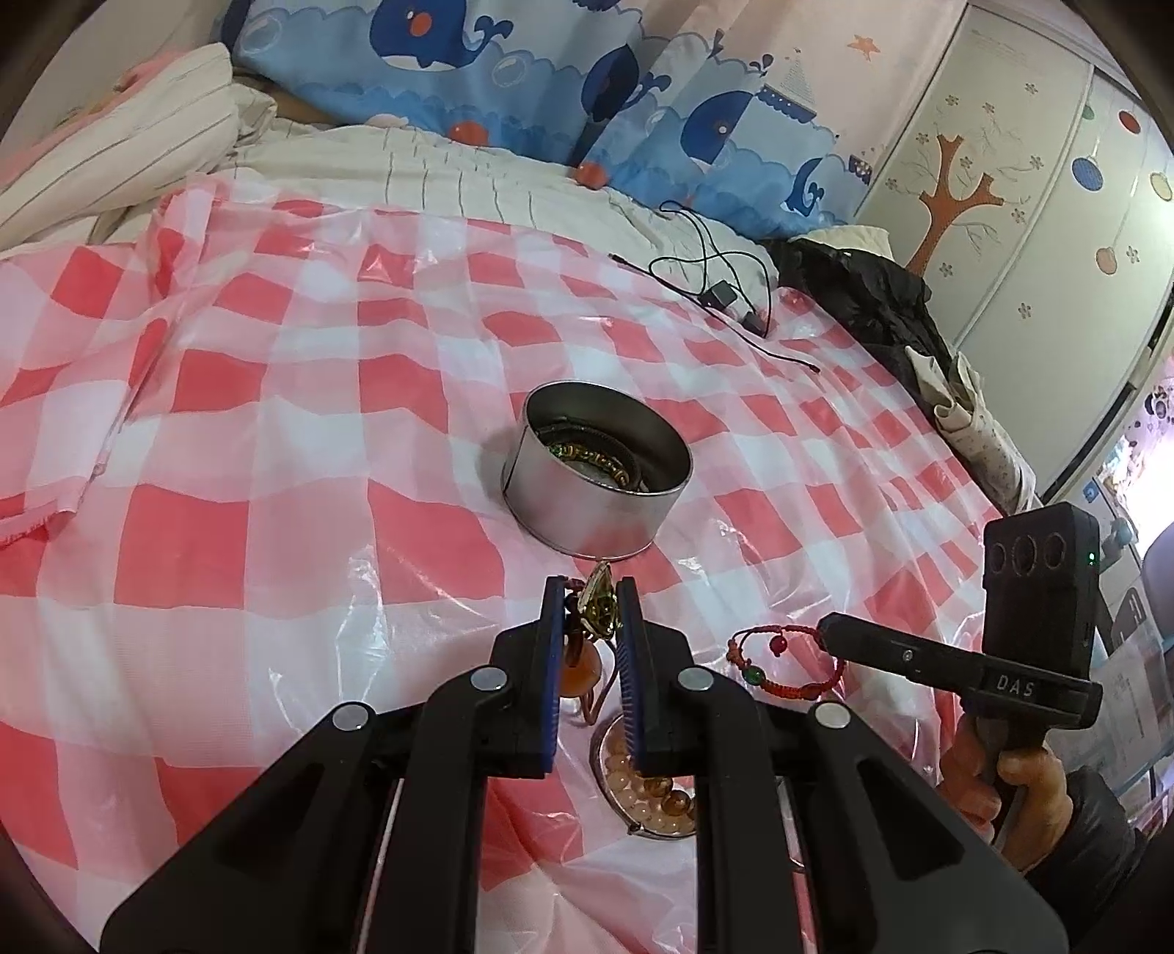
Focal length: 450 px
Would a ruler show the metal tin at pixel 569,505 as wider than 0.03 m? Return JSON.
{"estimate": true}
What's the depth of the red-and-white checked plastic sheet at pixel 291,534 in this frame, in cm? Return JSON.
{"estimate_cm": 14.8}
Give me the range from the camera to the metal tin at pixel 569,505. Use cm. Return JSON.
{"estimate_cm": 21.7}
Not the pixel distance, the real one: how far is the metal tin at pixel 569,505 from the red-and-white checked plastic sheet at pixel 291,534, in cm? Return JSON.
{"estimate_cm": 12.7}
